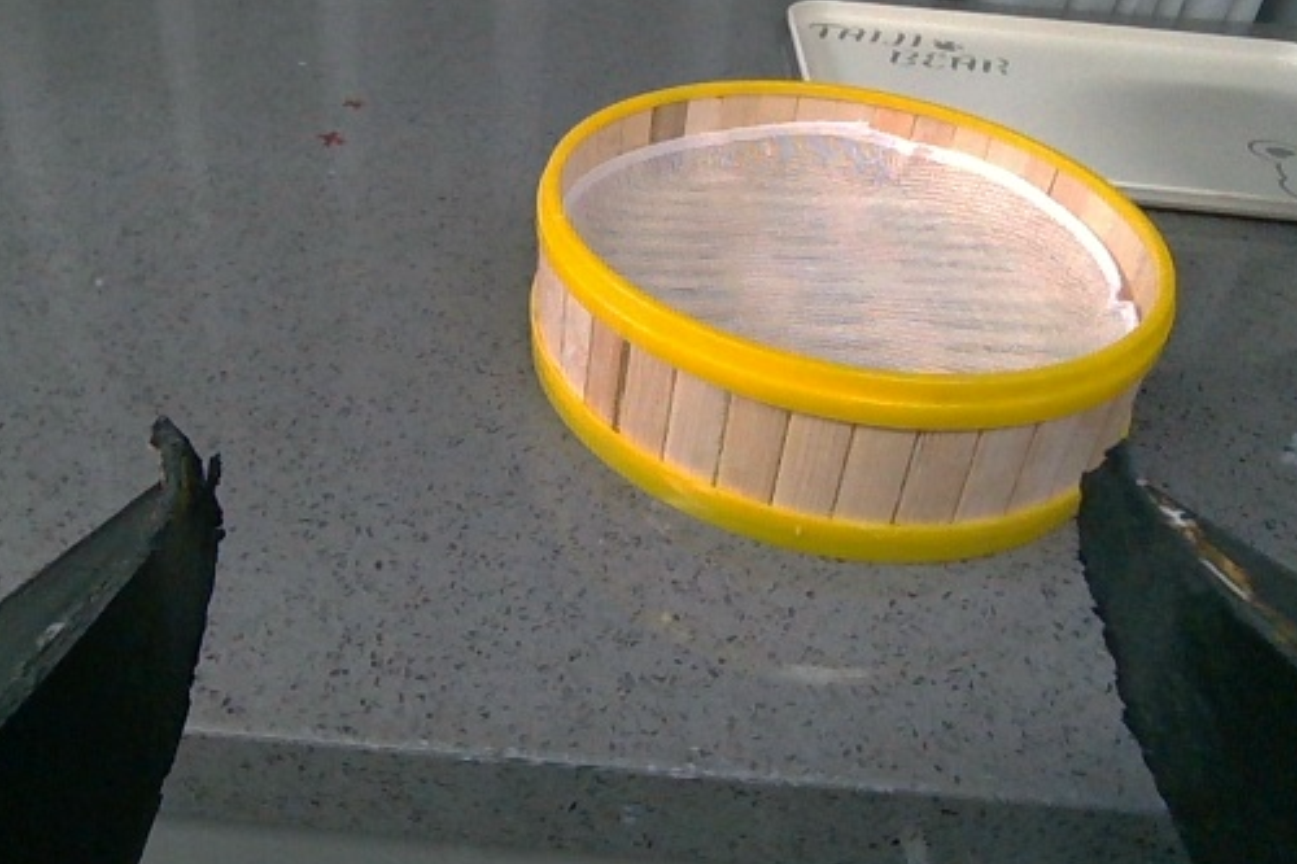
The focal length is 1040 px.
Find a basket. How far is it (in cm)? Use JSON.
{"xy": [854, 457], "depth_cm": 29.1}
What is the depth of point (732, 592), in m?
0.297
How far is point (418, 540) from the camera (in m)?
0.308
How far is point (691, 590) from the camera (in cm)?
29.7
